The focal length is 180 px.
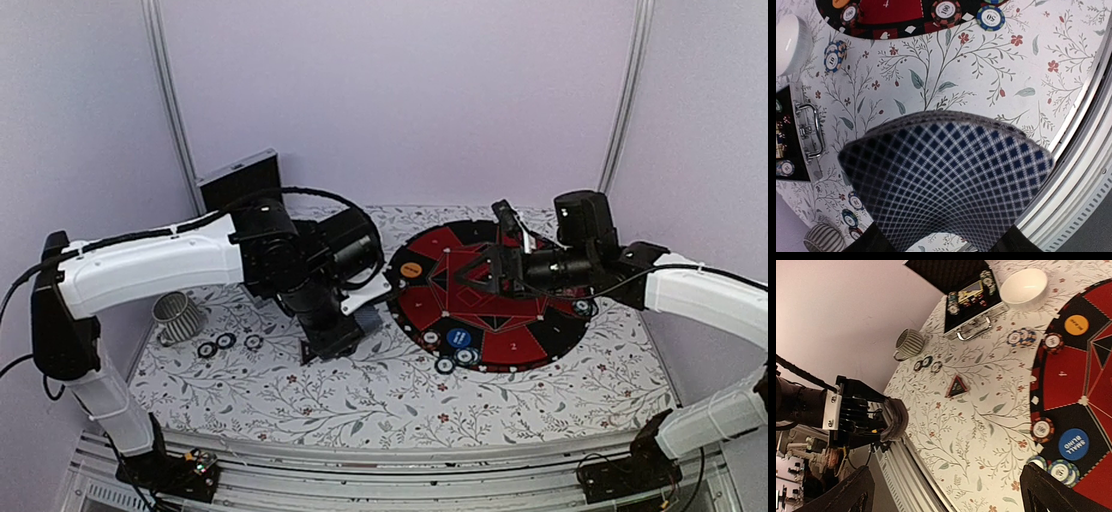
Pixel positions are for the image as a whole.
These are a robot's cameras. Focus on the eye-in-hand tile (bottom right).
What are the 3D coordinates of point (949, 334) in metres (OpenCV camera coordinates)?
(0.015, -0.147, 0.510)

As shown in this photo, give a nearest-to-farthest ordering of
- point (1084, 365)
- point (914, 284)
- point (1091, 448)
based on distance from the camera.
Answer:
point (1091, 448)
point (1084, 365)
point (914, 284)

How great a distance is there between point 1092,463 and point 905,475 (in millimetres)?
436

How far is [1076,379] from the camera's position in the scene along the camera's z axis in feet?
0.79

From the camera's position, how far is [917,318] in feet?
2.50

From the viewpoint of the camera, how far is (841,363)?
26.20 inches

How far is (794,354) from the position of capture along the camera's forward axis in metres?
0.54

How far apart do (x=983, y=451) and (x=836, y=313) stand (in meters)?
0.69

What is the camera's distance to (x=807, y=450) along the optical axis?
1.05 m

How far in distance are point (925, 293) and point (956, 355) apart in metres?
0.42

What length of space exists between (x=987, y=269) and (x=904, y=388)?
497 mm

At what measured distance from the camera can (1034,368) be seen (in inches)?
12.17

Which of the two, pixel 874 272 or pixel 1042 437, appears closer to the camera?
pixel 1042 437

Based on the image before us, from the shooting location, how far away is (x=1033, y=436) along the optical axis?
9.80 inches

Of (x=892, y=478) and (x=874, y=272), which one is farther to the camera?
(x=874, y=272)

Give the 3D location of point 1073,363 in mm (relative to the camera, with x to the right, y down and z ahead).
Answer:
(223, -37, 255)

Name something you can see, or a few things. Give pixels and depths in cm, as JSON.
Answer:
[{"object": "small dark triangle marker", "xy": [956, 386], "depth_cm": 43.2}, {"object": "white bowl", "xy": [1023, 286], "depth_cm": 35.1}, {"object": "black silver-edged case", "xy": [973, 297], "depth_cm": 51.2}]

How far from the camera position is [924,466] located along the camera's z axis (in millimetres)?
412
